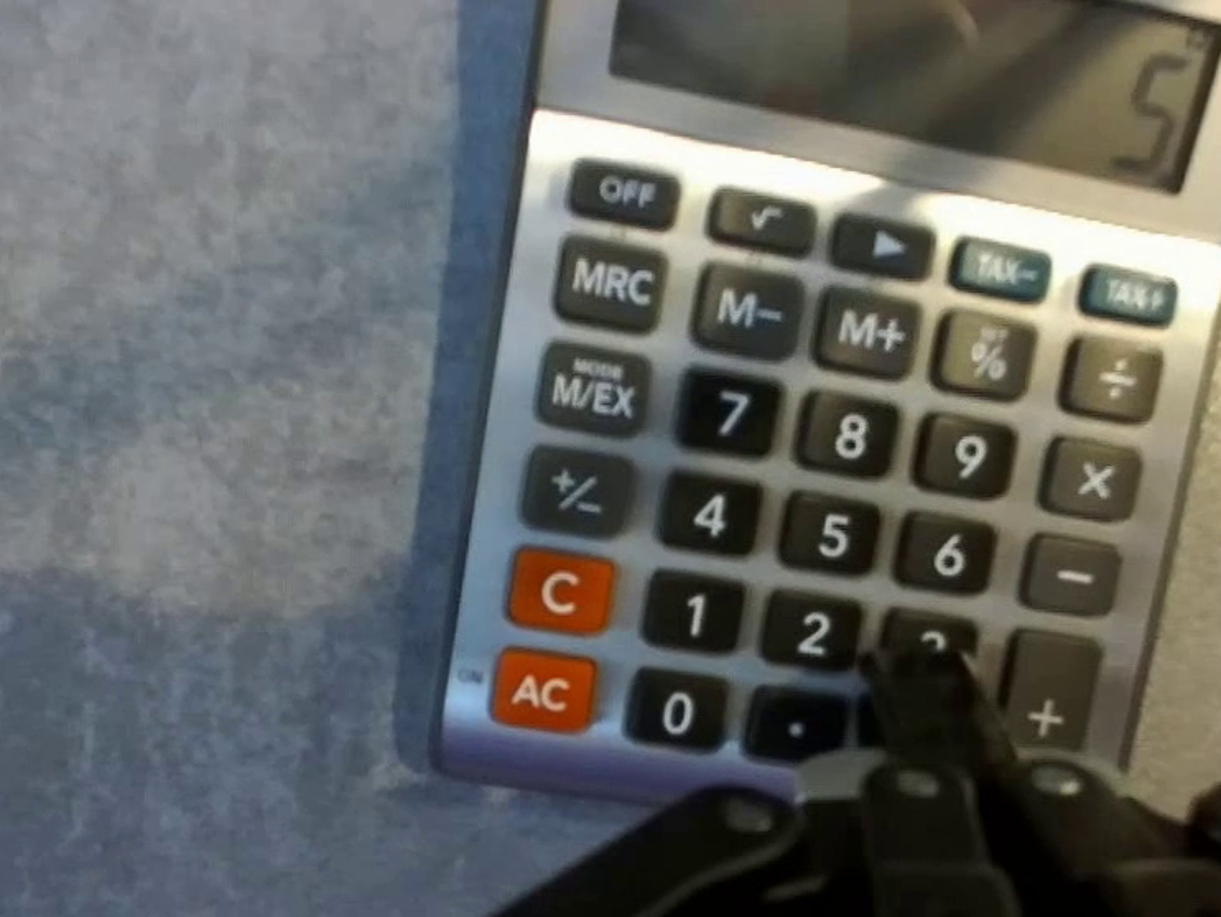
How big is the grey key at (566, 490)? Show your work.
Actual size ≈ 1.5 cm
Opposite edges: (526, 483), (631, 502)
Size in pixels = √((631 − 526)² + (502 − 483)²) = 107 px
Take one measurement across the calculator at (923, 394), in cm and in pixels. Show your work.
Actual size ≈ 10.1 cm
Opposite edges: (492, 345), (1195, 426)
Size in pixels = √((1195 − 492)² + (426 − 345)²) = 708 px
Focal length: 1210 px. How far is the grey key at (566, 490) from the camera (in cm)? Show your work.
Depth = focal length × actual size ÷ size in pixels = 1210 × 1.5 ÷ 107 = 17.0 cm
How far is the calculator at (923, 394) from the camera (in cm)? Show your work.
Depth = focal length × actual size ÷ size in pixels = 1210 × 10.1 ÷ 708 = 17.3 cm
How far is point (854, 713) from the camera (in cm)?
17.6
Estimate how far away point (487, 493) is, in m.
0.167
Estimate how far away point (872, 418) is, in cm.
16.9
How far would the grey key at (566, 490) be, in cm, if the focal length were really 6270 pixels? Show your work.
Depth = focal length × actual size ÷ size in pixels = 6270 × 1.5 ÷ 107 = 87.9 cm
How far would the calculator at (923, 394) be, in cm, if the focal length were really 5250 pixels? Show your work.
Depth = focal length × actual size ÷ size in pixels = 5250 × 10.1 ÷ 708 = 74.9 cm
